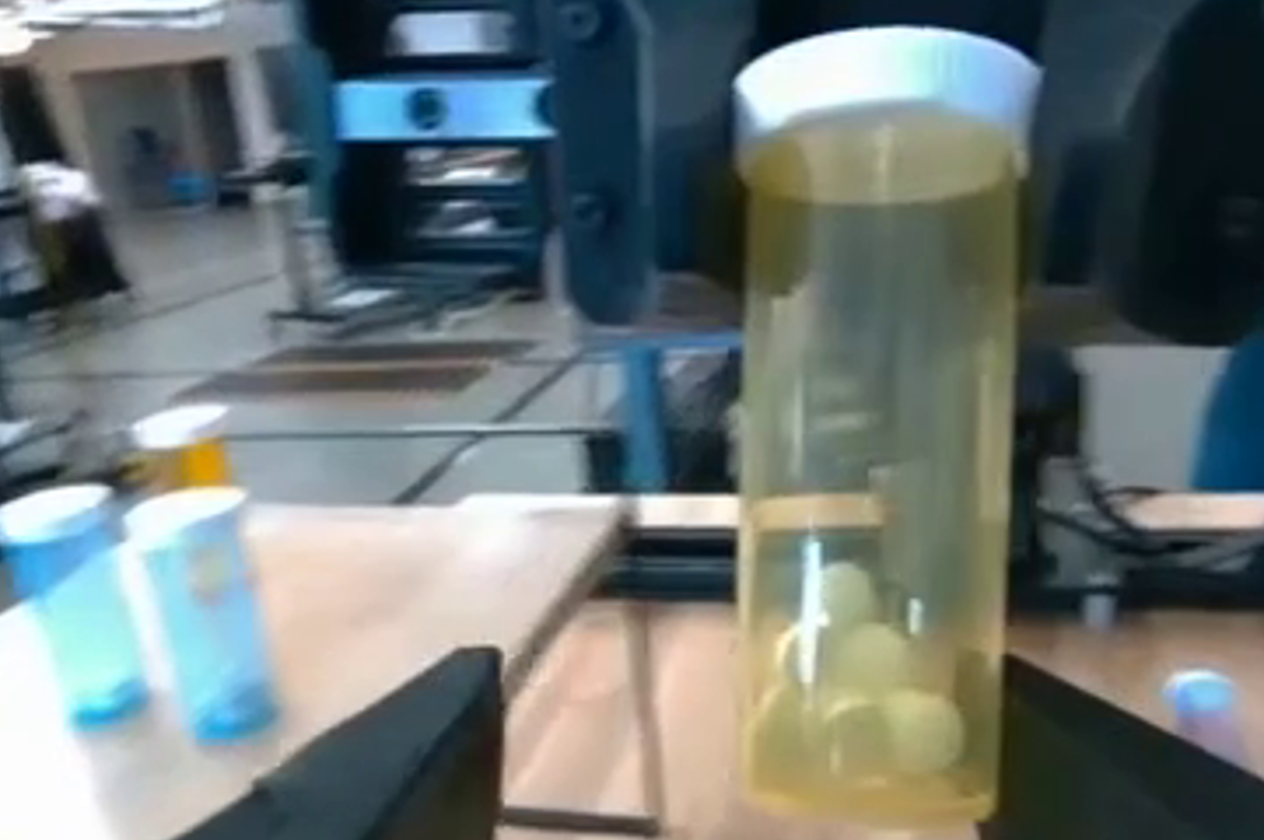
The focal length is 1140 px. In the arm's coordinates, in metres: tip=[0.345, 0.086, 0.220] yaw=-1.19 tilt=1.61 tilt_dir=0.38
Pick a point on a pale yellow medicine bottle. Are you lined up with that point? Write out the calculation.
Pale yellow medicine bottle: pixel (884, 428)
Where the gripper would land, going straight down: (756, 707)
Error right in the picture ≈ 0.013 m
Error up in the picture ≈ 0.001 m
Picture right, in the arm's axes = (cos(yaw), sin(yaw)) = (cos(-1.19), sin(-1.19)) = (0.372, -0.928)
Picture up, in the arm's axes = (-sin(yaw), cos(yaw)) = (0.928, 0.372)
Move = error right × picture right + error up × picture up = 0.013 × (0.372, -0.928) + 0.001 × (0.928, 0.372) = (0.006, -0.012) m
Goal = tip + move = (0.345, 0.086) + (0.006, -0.012) = (0.351, 0.074) m
Length of the move = √(0.006² + (-0.012)²) = 0.013 m
Lined up (within 0.02 m)? 0.013 < 0.02, so yes
